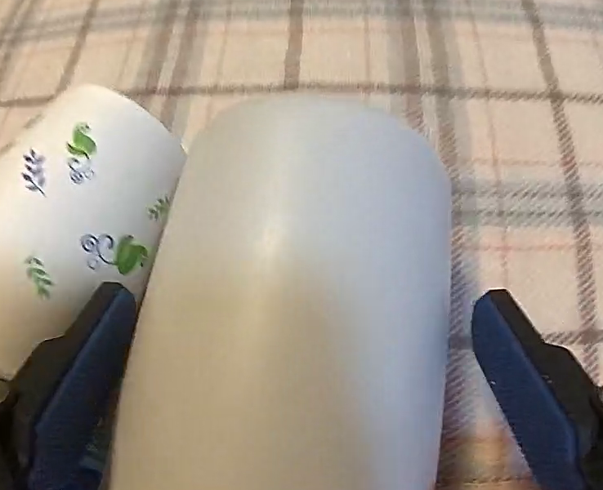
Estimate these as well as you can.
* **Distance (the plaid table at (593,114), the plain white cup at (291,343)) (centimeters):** 15.3
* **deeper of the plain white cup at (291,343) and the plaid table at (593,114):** plaid table
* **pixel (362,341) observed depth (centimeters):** 8.9
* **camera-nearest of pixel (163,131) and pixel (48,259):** pixel (48,259)
